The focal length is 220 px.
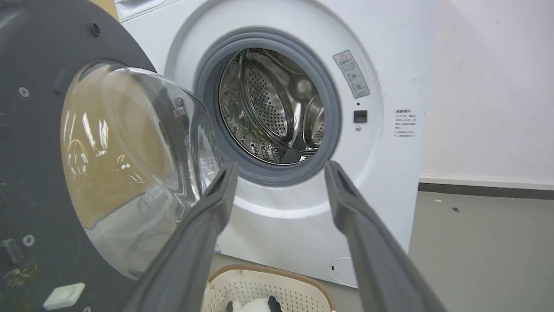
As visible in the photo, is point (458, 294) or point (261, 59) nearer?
point (458, 294)

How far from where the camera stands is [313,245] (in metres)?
0.543

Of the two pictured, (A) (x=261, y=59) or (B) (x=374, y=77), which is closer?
(B) (x=374, y=77)

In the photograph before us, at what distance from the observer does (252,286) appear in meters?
0.533

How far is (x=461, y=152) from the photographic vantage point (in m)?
0.765

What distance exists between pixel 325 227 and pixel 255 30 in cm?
43.8

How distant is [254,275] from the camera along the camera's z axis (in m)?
0.521

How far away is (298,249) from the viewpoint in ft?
1.869

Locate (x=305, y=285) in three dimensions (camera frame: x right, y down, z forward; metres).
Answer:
(0.063, 0.287, 0.478)

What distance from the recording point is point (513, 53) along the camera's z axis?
59.8 cm

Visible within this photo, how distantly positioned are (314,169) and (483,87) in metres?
0.662

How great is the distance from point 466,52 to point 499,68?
0.112m

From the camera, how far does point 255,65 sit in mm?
812

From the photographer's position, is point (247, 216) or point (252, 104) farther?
point (252, 104)

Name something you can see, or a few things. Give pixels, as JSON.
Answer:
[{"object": "door", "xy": [30, 129]}]

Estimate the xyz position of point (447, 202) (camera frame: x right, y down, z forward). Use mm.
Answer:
(655, 177, 810)

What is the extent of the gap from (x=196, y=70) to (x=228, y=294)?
54.6cm

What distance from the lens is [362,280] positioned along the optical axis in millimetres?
68
